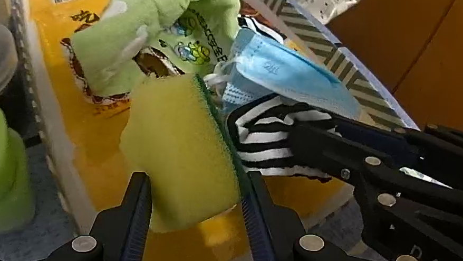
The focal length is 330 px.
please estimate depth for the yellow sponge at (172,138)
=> 4.1 inches
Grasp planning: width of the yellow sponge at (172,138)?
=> 1.4 inches
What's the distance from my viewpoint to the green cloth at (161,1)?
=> 7.0 inches
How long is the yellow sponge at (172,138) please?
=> 2.1 inches
